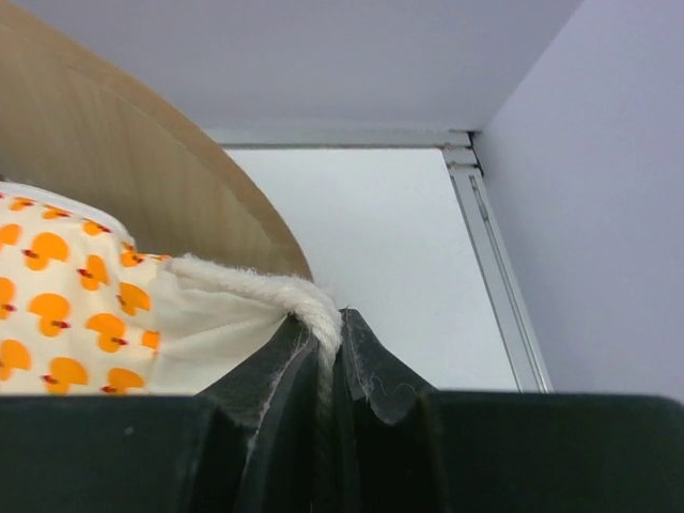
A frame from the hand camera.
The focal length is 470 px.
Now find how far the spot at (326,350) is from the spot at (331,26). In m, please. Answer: 0.402 m
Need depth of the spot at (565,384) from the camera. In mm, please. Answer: 516 mm
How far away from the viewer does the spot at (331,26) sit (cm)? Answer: 43.5 cm
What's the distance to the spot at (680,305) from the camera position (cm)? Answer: 39.2 cm
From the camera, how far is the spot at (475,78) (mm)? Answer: 533 mm
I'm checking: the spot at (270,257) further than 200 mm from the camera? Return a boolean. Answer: true
